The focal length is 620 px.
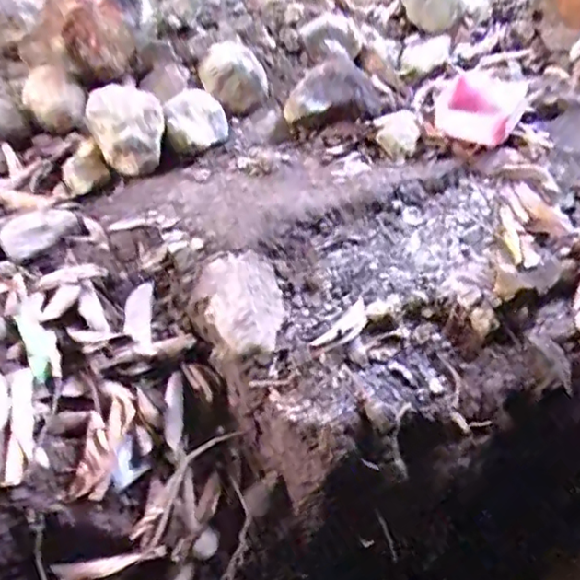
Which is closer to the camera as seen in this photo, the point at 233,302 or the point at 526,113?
the point at 233,302

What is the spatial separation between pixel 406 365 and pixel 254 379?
20.0cm

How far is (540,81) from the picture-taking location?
105.9 centimetres

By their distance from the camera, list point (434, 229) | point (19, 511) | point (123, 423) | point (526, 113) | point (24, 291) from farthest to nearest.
point (526, 113) → point (434, 229) → point (24, 291) → point (123, 423) → point (19, 511)

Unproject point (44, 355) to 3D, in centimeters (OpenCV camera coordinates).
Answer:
(-28.4, 7.6, 71.5)

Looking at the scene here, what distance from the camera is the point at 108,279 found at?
0.787 metres

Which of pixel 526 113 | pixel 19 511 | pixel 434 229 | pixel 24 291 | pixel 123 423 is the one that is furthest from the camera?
pixel 526 113

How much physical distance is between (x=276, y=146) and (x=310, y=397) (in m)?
0.430

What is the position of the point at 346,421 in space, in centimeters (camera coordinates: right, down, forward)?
(6.4, 14.8, 69.9)

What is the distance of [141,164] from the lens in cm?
90.5

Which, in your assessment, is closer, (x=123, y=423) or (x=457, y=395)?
(x=123, y=423)

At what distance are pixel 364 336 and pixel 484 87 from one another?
0.548 m

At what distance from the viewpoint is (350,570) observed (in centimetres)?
82.5

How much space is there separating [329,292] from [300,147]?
30.1 cm

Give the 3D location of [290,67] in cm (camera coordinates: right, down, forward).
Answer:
(0.1, -37.8, 105.2)

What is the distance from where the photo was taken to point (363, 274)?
793 millimetres

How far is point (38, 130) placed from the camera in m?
1.065

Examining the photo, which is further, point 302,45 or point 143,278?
point 302,45

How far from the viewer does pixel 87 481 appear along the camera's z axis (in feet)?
2.131

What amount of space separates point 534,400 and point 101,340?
0.561m

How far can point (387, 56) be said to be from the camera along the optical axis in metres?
1.140

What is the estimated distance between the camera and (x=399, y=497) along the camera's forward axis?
31.36 inches

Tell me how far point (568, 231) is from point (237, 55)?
583 mm
